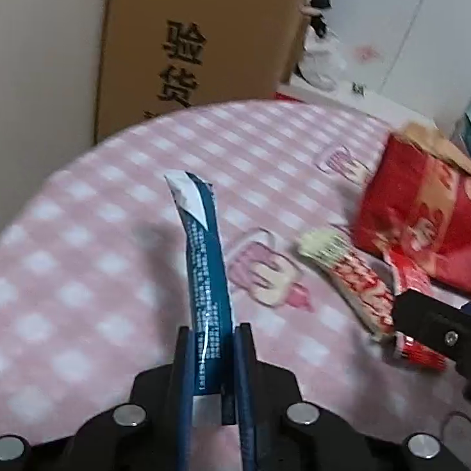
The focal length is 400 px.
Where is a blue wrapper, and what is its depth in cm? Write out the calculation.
Pixel: (194, 199)
Endpoints: (190, 298), (228, 293)
Span in the image = √((228 - 190)² + (298 - 293)²) = 38 px
Physical span ≈ 1.3 cm
Distance = focal length · physical span / span in the image = 400 · 1.3 / 38 = 13.7 cm
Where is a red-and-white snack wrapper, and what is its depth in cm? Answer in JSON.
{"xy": [329, 248], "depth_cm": 21.4}
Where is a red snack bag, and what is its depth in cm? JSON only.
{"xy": [432, 207], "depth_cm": 20.8}
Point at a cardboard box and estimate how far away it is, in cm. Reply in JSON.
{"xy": [205, 20], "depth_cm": 80.9}
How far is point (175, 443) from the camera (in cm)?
7.4
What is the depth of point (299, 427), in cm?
7.4
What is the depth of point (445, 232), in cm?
21.2
